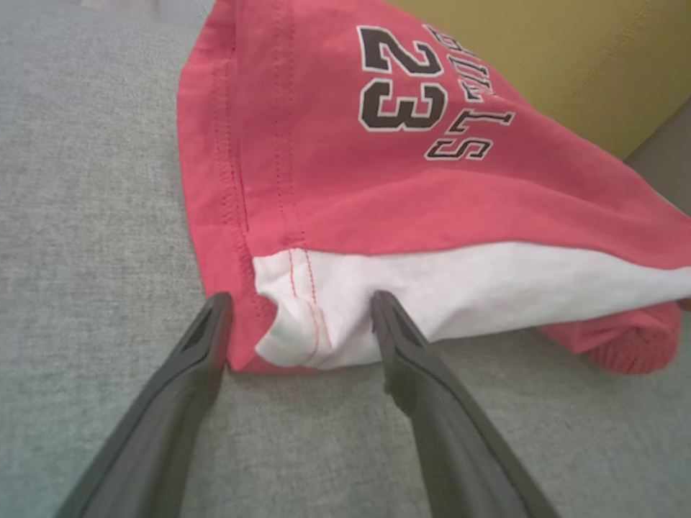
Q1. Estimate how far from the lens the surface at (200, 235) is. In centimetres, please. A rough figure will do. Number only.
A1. 11

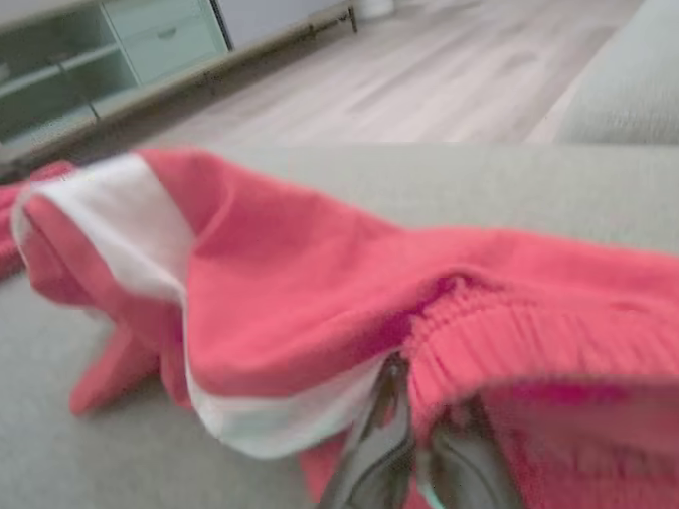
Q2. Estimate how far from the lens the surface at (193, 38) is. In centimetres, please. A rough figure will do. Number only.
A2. 224

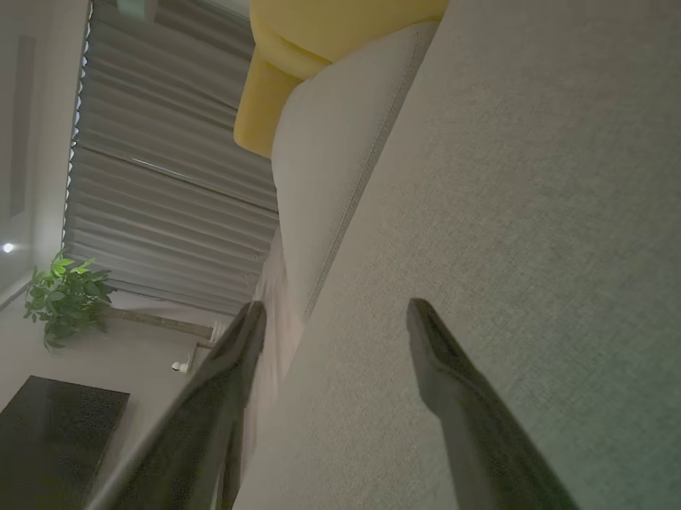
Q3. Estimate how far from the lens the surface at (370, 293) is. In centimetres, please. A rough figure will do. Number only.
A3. 28

